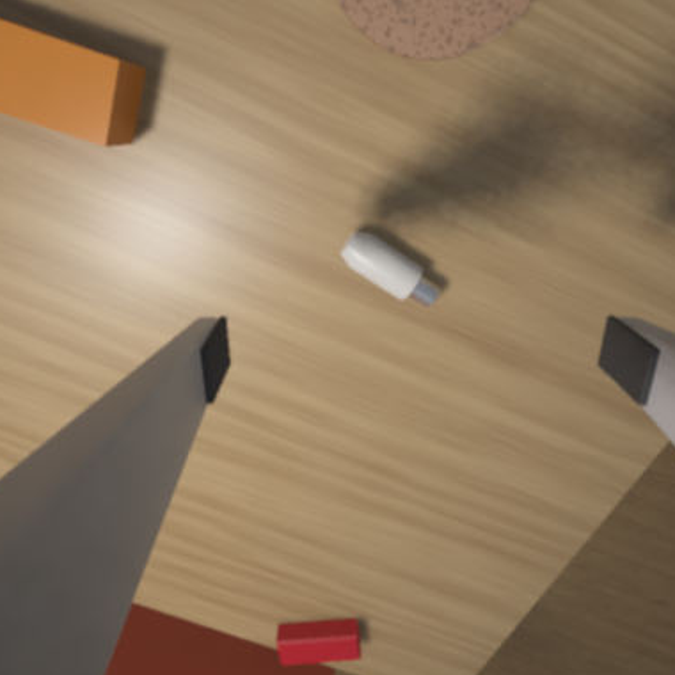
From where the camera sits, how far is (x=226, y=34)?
0.179 metres

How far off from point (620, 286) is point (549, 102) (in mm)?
96

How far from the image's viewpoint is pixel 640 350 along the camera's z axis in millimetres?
115

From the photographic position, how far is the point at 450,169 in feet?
0.664

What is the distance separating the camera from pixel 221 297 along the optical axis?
0.229 metres

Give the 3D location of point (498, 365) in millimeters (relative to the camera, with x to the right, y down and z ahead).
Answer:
(82, 12, 245)

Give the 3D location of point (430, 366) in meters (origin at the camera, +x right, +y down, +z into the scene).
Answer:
(0.048, 0.013, 0.246)

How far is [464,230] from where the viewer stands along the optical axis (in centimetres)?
21.4

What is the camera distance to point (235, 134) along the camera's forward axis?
196 millimetres

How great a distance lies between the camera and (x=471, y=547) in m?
0.298

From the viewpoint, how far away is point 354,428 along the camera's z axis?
10.32 inches

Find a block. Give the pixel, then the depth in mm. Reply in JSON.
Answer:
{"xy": [18, 70], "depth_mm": 162}

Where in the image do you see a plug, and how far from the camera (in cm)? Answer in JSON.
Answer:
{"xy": [388, 269], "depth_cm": 20.4}
